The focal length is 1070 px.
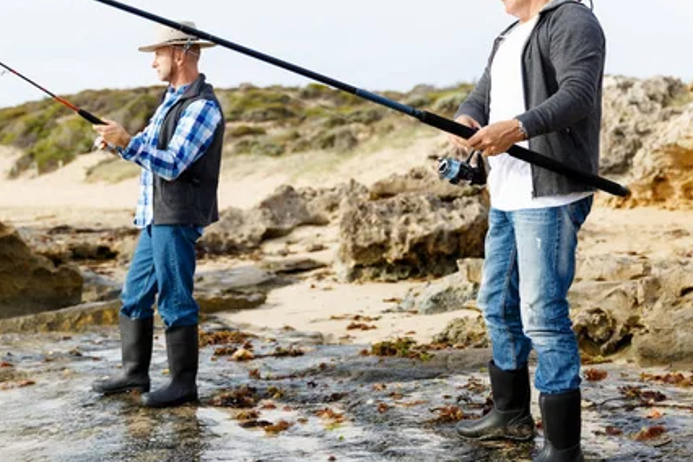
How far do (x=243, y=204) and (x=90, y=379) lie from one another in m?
16.9

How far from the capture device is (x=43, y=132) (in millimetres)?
38928

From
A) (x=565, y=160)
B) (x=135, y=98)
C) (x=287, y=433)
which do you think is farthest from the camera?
(x=135, y=98)

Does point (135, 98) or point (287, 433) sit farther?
point (135, 98)

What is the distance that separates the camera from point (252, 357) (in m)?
7.44

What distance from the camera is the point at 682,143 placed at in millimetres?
12973

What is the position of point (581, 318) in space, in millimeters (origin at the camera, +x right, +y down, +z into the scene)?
(1507, 557, 6908)

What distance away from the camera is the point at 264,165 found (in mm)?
26541

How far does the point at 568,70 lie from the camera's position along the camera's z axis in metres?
4.05

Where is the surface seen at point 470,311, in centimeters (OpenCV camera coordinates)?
(100, 65, 864)

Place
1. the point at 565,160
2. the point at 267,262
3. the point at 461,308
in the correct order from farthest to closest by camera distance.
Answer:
the point at 267,262
the point at 461,308
the point at 565,160

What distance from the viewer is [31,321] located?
9051mm

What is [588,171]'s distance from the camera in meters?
4.23

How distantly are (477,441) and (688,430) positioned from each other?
933mm

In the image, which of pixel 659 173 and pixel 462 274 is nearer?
pixel 462 274

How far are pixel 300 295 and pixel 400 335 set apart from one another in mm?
2677

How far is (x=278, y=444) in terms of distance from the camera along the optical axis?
491 centimetres

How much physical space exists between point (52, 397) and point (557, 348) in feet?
10.4

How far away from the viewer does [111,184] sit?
29.1 metres

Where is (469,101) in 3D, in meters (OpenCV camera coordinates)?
(0.55, -0.58, 4.82)

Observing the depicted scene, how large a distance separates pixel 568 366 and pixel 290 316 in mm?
5435

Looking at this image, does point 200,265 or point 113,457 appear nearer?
point 113,457

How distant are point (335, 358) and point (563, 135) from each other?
3.41 m
